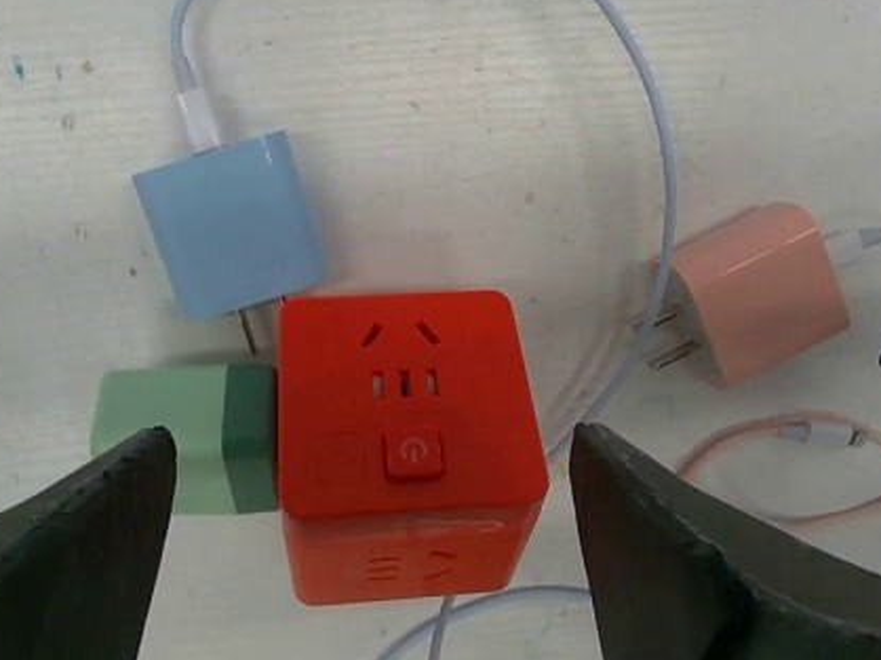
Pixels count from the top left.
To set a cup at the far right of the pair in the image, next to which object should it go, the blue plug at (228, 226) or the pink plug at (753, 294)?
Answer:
the pink plug
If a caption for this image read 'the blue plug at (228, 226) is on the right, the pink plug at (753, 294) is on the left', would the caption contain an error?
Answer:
yes
